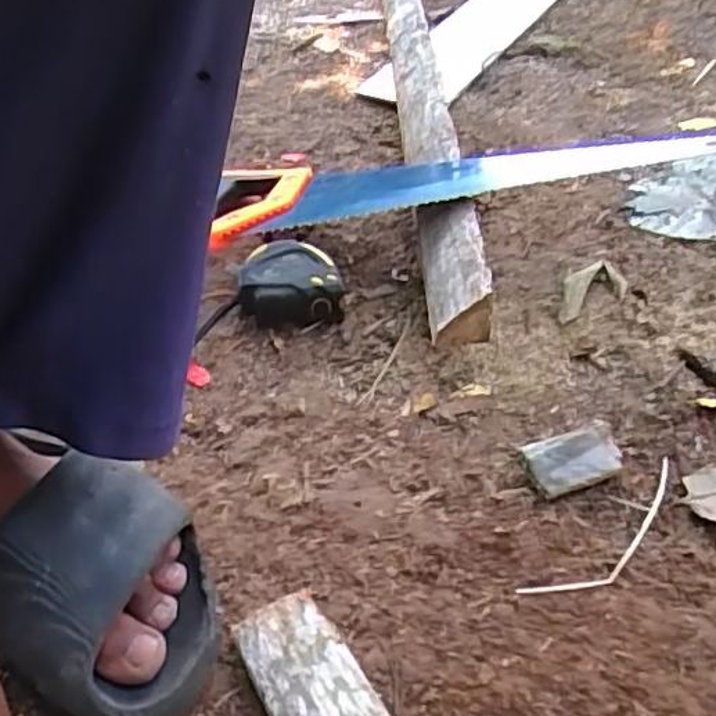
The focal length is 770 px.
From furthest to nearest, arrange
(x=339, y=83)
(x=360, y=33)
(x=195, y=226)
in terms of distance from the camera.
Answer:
(x=360, y=33)
(x=339, y=83)
(x=195, y=226)

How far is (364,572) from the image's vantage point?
0.460 meters

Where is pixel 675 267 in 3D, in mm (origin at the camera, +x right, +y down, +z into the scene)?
(255, -75, 649)

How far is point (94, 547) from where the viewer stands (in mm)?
417

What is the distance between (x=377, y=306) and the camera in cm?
62.3

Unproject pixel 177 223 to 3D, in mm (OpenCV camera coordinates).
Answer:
(-75, -56, 315)

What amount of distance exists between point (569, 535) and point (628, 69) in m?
0.629

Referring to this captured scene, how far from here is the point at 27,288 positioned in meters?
0.323

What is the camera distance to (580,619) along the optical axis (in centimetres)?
44.4

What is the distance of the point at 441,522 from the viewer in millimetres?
481

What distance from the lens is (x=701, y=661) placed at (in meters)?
0.435

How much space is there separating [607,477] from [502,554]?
8.7cm

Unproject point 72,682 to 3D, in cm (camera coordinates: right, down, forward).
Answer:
(-14.1, 15.9, 38.7)

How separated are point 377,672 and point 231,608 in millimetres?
88

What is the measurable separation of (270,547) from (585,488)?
0.194m

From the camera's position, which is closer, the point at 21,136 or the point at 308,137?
the point at 21,136

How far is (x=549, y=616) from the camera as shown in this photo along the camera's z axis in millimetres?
445

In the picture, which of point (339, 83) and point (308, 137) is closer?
point (308, 137)

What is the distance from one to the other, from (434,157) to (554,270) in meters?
0.145

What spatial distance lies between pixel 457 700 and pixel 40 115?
34.1 cm

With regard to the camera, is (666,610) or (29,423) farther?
(666,610)

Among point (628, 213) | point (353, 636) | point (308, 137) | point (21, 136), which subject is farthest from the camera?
point (308, 137)

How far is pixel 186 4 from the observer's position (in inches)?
9.44
